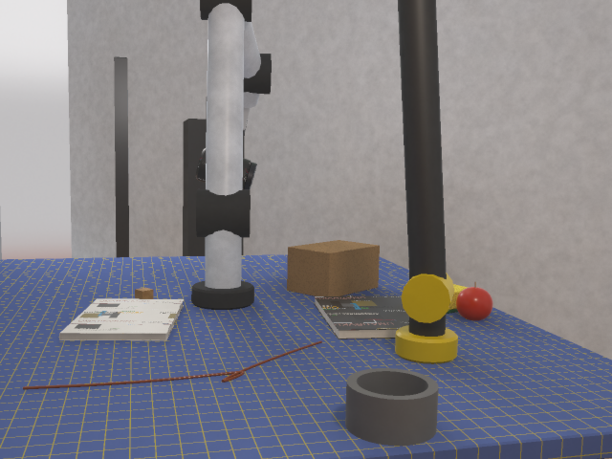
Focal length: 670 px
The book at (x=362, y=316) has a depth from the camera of 1.132 metres.
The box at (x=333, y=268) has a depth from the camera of 1.327 metres.
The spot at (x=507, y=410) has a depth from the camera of 0.766 metres.
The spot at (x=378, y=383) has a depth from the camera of 0.747 metres.
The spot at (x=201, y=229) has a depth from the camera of 1.216 metres.
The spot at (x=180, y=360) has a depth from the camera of 0.918 metres.
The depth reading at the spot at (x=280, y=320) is 1.148 metres.
